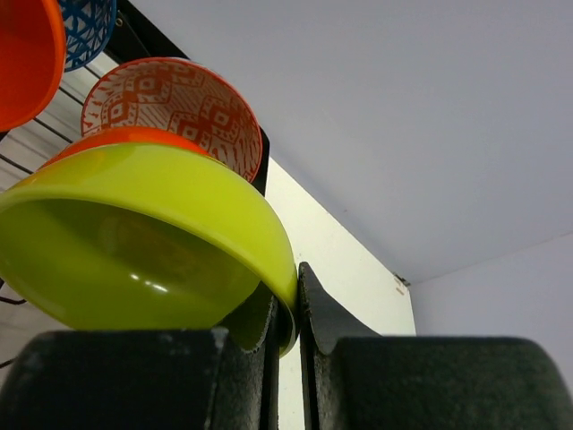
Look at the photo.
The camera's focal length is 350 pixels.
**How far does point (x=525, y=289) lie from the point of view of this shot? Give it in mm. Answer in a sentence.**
The distance between the lens and point (x=525, y=289) is 602mm.

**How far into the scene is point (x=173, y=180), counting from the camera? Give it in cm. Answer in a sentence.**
In this image, the depth of point (x=173, y=180) is roughly 9.5cm.

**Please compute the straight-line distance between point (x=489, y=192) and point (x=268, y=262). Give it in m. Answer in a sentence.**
In the real scene, point (x=489, y=192) and point (x=268, y=262) are separated by 0.529m, point to point.

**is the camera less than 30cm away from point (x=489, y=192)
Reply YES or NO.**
NO

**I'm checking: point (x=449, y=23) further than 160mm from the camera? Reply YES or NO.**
YES

